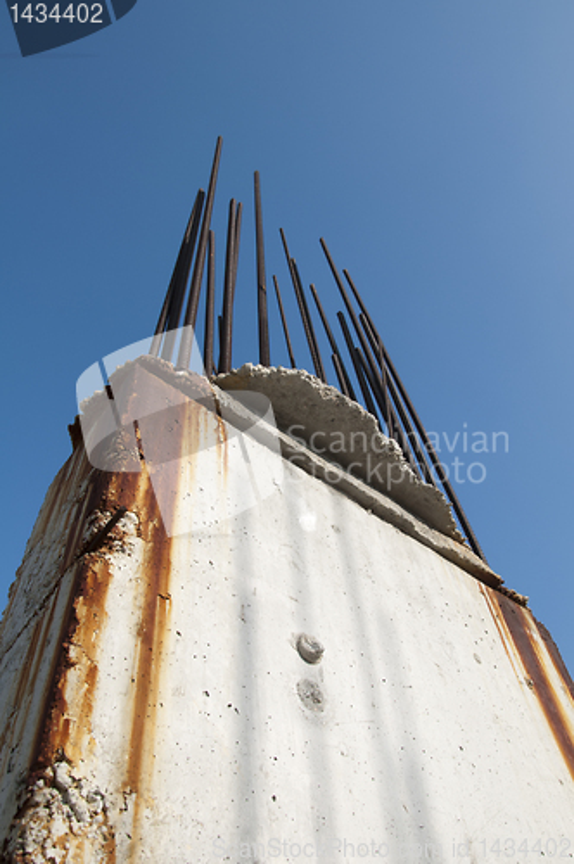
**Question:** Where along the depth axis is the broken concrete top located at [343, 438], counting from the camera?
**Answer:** 1.61 m

